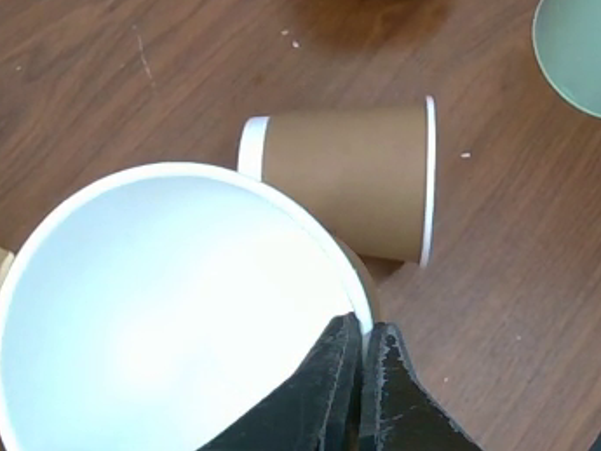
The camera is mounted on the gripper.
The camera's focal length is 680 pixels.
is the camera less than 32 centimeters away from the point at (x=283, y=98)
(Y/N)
N
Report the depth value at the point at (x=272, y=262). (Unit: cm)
17.3 centimeters
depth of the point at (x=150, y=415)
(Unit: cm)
17.2 centimeters
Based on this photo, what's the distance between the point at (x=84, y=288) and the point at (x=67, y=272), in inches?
0.2 inches
